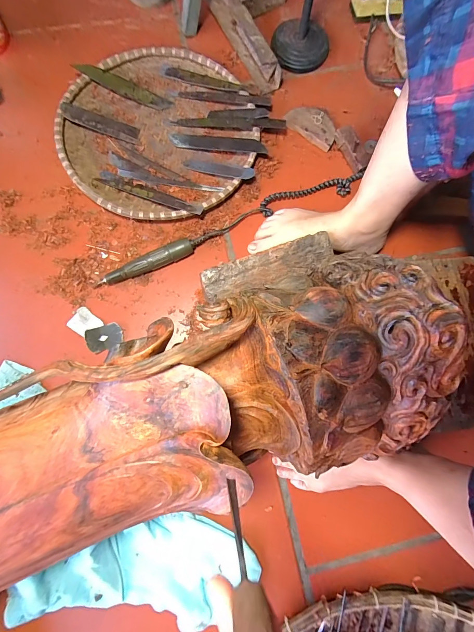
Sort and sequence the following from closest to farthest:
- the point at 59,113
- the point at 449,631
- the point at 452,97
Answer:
the point at 452,97 < the point at 449,631 < the point at 59,113

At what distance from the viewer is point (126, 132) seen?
0.523m

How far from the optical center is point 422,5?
219 millimetres

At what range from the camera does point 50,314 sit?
46.7 centimetres

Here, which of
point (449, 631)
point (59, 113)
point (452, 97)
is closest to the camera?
point (452, 97)

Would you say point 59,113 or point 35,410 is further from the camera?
point 59,113

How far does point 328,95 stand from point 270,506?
70.1cm

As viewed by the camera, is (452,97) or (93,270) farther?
(93,270)

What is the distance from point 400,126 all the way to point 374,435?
0.313 metres

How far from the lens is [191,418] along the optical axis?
233mm

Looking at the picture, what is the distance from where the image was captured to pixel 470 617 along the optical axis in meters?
0.374

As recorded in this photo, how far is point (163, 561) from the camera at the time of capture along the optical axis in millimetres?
391

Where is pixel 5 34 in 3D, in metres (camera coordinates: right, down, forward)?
(-0.430, -0.523, 0.547)

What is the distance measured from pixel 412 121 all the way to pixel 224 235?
0.960ft

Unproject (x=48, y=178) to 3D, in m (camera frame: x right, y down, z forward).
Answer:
(-0.327, -0.239, 0.510)

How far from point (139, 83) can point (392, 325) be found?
0.623 meters

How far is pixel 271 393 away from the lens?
10.02 inches

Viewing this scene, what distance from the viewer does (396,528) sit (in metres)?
0.418

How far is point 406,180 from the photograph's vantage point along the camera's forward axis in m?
0.342

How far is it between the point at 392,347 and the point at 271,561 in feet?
1.158

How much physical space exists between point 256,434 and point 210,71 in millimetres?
633

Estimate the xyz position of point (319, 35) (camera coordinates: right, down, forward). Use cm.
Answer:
(15.4, -52.4, 54.8)
